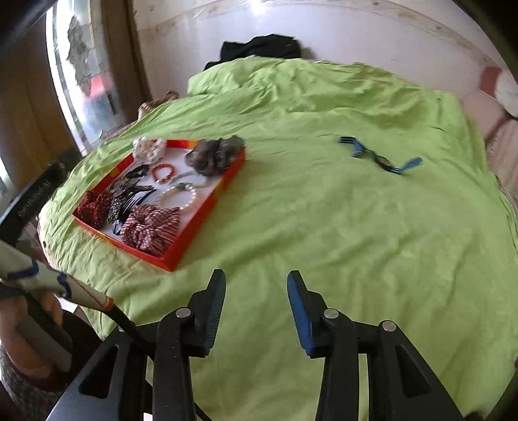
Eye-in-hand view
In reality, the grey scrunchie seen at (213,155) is 7.8 cm wide.
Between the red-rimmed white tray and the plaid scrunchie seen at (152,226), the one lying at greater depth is the red-rimmed white tray.
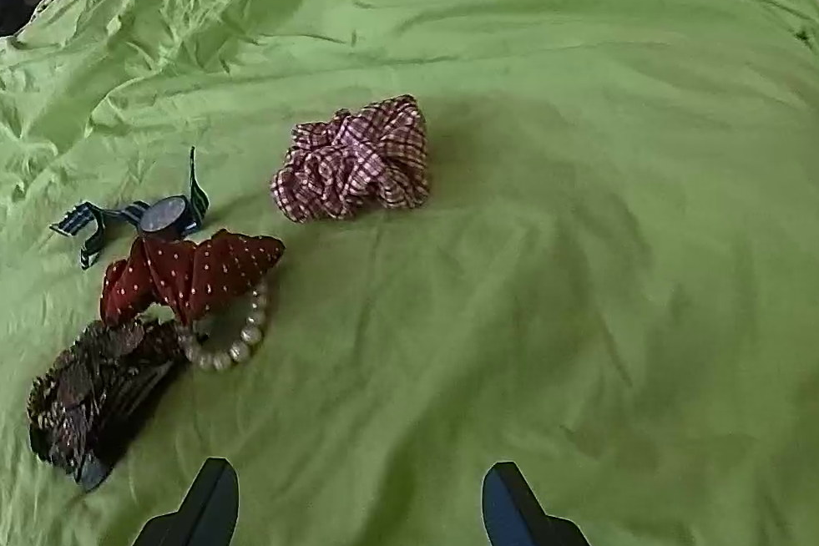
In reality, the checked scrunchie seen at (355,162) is 7.7 cm wide.
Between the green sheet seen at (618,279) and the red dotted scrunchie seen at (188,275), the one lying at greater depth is the red dotted scrunchie.
